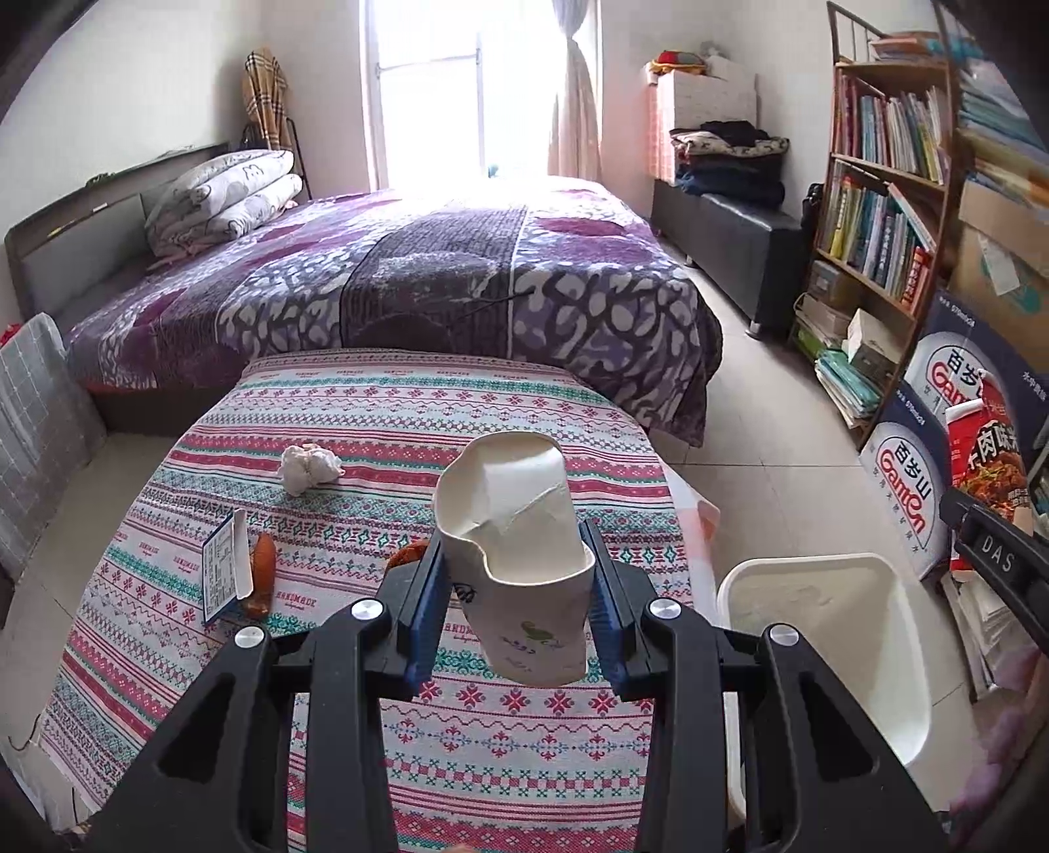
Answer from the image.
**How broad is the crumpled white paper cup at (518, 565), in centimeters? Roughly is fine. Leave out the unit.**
4

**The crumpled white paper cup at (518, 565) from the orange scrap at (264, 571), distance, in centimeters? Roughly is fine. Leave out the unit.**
27

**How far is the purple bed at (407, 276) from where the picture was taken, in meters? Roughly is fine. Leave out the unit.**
0.54

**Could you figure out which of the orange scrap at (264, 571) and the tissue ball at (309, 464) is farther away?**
tissue ball

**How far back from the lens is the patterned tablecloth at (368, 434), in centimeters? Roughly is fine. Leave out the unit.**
39

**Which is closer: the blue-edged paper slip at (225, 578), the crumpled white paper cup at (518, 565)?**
crumpled white paper cup

